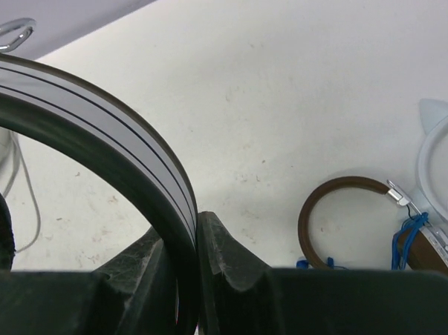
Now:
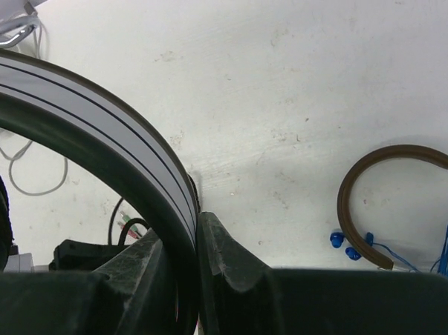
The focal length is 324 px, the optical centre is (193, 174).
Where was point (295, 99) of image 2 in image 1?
[251, 145]
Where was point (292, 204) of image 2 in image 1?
[259, 238]
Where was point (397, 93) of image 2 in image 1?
[334, 134]
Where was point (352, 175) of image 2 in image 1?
[308, 205]
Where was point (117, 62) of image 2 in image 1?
hidden
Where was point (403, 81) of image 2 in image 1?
[338, 124]
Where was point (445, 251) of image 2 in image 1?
[393, 265]
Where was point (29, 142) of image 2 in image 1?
hidden
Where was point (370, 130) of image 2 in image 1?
[317, 166]
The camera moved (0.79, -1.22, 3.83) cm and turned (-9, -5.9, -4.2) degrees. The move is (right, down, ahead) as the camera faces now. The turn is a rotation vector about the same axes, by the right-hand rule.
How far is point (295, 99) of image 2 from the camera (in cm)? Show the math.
Match in image 1: (251, 145)
Lens distortion: small
Corrected for the turn = (251, 145) rotated by (9, 5.9, 4.2) degrees = (292, 97)
Shift in x = 292 - 295 = -3 px, too small to triangulate
Estimated depth: about 45.1 cm
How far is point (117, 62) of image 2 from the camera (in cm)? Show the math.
Match in image 1: hidden, so can't triangulate
Estimated depth: about 58.1 cm
